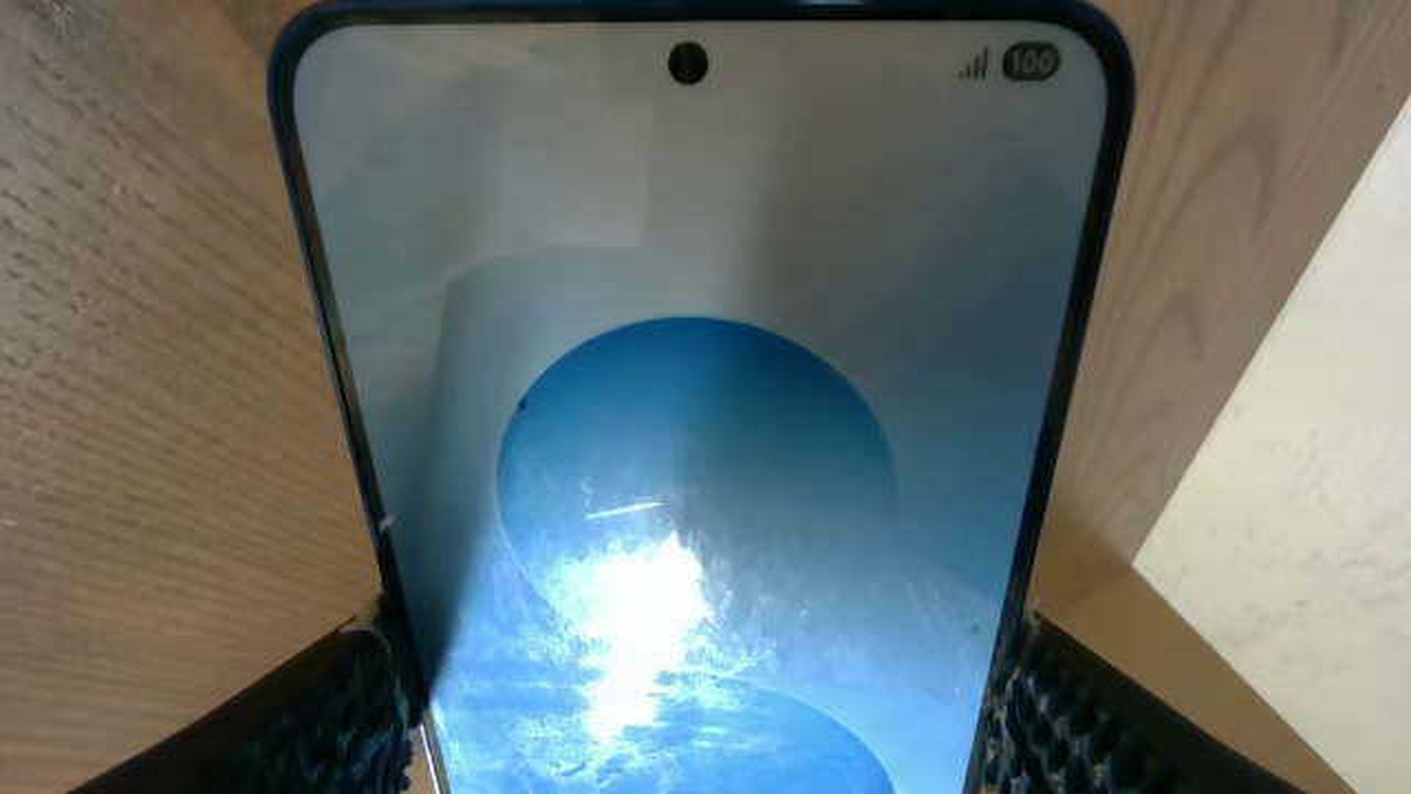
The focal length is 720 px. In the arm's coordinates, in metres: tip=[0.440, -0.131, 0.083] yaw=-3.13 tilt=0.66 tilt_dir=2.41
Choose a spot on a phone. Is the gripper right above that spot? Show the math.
Phone: pixel (702, 230)
Spot straight below the gripper: (704, 651)
Offset right in the image ≈ 0.010 m
Offset up in the image ≈ 0.053 m
Image right, in the arm's axes = (cos(yaw), sin(yaw)) = (cos(-3.13), sin(-3.13)) = (-1.000, -0.012)
Image up, in the arm's axes = (-sin(yaw), cos(yaw)) = (0.012, -1.000)
Move = offset right × image right + offset up × image up = 0.010 × (-1.000, -0.012) + 0.053 × (0.012, -1.000) = (-0.009, -0.053) m
Target = tip + move = (0.440, -0.131) + (-0.009, -0.053) = (0.431, -0.184) m
Distance to move = √((-0.009)² + (-0.053)²) = 0.054 m
Lined up (within 0.02 m)? 0.054 ≥ 0.02, so no
